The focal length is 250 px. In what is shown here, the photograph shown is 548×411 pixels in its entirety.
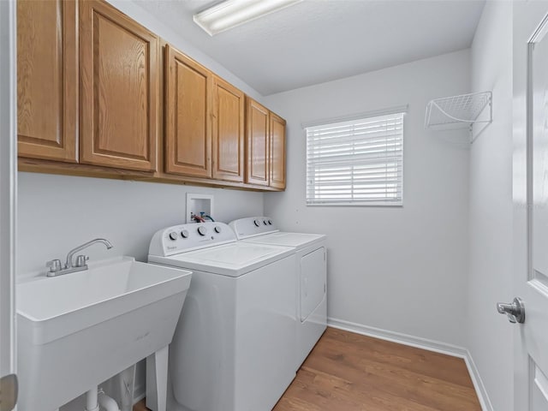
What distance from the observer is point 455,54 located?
2.13 metres

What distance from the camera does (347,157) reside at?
8.52ft

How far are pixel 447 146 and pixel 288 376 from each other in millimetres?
2192

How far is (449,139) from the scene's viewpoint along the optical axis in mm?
2148

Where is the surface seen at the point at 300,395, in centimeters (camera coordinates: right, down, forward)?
(17, 126, 170)

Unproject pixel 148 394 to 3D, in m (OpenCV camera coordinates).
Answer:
(-0.77, 1.16, 1.56)

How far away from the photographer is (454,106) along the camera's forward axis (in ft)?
6.61

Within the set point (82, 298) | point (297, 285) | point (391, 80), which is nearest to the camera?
point (82, 298)

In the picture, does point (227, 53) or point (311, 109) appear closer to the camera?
point (227, 53)

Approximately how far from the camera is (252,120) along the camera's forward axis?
2.22 meters

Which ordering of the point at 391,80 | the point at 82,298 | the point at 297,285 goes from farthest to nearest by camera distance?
the point at 391,80, the point at 297,285, the point at 82,298

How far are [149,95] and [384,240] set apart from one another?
2.20m

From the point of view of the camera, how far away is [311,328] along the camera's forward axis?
2.15 metres

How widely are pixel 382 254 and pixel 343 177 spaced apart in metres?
0.84

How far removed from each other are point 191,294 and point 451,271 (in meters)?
2.10

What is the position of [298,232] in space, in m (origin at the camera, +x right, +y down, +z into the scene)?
(0.27, 0.30, 2.81)

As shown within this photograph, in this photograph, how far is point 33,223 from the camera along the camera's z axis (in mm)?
1201

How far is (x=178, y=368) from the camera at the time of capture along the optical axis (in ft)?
4.74

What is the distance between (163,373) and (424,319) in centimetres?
211

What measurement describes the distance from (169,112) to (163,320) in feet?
3.65

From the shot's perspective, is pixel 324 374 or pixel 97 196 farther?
pixel 324 374

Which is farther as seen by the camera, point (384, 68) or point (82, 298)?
point (384, 68)

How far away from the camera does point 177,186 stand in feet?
6.42
